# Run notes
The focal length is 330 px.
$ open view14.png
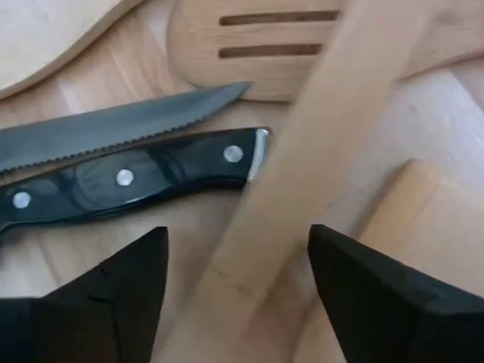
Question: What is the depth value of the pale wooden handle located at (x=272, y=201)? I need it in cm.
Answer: around 11.0 cm

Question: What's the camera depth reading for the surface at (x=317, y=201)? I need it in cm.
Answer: around 11.3 cm

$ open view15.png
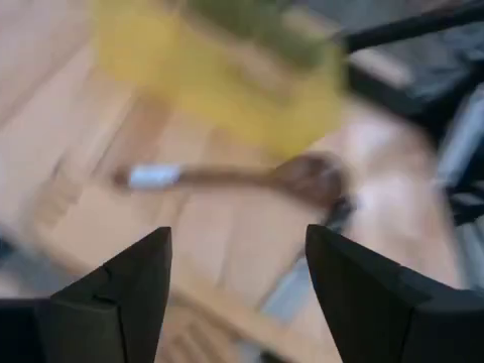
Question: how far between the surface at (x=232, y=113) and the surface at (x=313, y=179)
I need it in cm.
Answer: around 10.5 cm

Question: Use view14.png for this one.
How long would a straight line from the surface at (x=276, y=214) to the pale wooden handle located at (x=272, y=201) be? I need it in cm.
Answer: around 0.4 cm

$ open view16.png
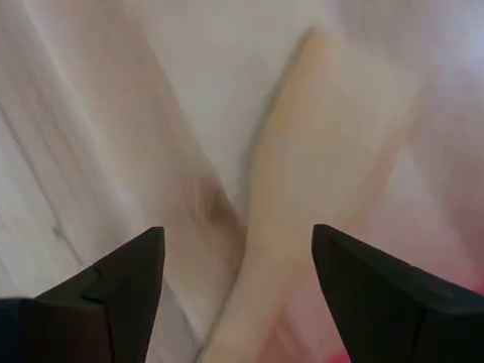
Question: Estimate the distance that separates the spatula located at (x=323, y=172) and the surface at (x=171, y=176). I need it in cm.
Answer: around 7.2 cm

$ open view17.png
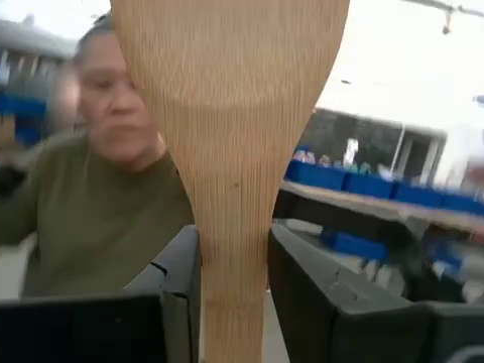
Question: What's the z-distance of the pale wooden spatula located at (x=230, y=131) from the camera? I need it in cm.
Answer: around 9.4 cm

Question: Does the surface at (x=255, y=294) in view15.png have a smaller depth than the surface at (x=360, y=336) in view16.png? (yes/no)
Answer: no

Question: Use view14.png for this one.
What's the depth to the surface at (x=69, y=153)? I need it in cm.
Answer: around 11.5 cm

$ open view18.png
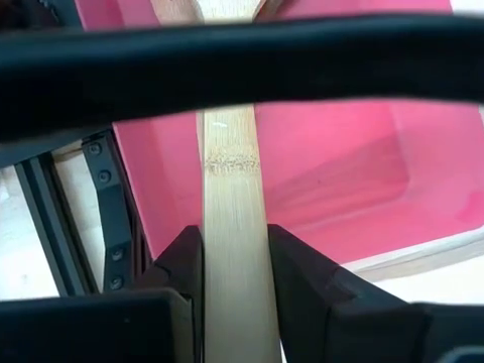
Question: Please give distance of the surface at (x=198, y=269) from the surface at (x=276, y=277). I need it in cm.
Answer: around 2.7 cm

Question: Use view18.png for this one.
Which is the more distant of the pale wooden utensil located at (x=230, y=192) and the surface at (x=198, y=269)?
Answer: the pale wooden utensil located at (x=230, y=192)

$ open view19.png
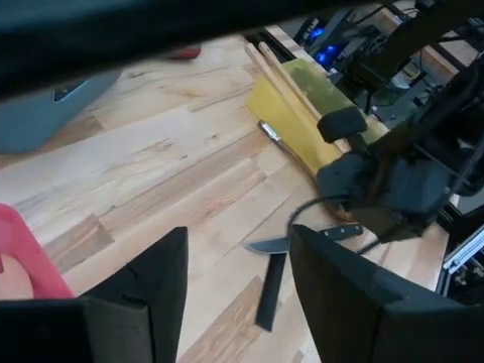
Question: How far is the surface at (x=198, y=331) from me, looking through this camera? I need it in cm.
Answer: around 32.7 cm

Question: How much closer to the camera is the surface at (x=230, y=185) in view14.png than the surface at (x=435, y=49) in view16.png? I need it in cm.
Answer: 5.5 cm

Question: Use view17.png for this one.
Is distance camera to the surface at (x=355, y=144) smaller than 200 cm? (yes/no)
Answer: no

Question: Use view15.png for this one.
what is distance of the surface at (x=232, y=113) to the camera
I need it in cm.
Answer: around 33.2 cm

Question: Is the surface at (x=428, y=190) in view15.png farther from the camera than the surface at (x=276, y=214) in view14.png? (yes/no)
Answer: yes

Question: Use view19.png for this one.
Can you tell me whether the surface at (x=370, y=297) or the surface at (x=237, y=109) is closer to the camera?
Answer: the surface at (x=370, y=297)

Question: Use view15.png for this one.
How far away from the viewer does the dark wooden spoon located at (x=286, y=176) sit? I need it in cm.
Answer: around 33.6 cm

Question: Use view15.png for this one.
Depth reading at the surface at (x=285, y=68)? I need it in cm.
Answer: around 44.6 cm

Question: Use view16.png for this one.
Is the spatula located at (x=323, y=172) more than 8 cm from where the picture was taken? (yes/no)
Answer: yes

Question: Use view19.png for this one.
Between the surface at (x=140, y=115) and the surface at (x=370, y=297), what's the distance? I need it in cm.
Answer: around 44.7 cm

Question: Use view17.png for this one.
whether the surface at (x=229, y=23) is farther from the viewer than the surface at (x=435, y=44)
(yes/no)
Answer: no

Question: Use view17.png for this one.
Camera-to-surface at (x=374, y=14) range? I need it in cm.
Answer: around 347.4 cm

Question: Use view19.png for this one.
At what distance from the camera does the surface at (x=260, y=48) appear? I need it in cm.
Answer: around 57.8 cm

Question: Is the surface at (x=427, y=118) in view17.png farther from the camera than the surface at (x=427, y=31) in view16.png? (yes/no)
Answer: yes

